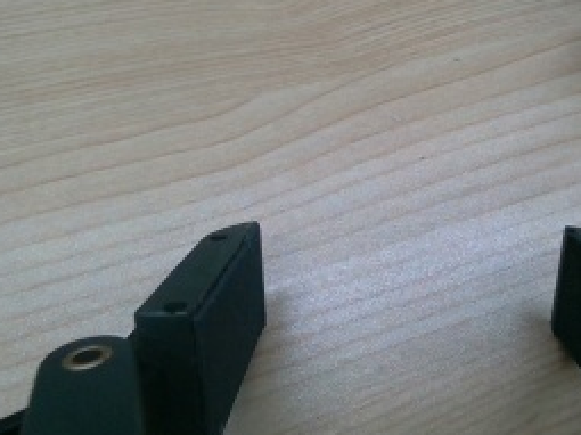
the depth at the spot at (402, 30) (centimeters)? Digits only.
15.0
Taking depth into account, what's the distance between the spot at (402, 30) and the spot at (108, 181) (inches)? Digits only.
3.7
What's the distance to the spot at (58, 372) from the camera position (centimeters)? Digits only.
6.6
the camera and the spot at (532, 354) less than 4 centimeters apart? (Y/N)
N
